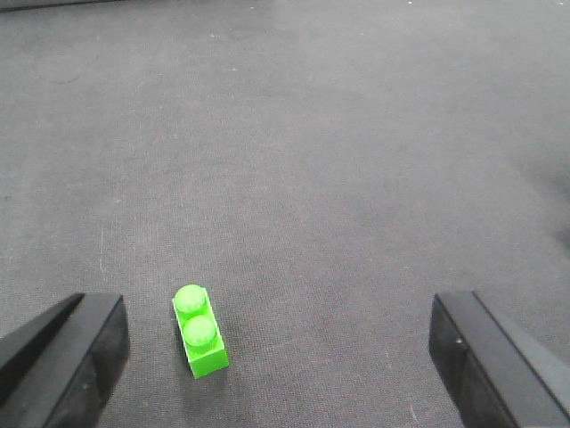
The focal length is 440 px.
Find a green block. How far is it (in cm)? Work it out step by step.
Position in the image: (205, 347)
Edge pixels: (184, 287), (212, 371)
Apparent size = √((212 - 184)² + (371 - 287)²) = 89 px
Actual size ≈ 7.7 cm
Distance from the camera = focal length × actual size / apparent size = 440 × 7.7 / 89 = 38.1 cm
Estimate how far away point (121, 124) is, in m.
0.626
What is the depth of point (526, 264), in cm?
46.7
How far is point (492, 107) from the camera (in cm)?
65.4
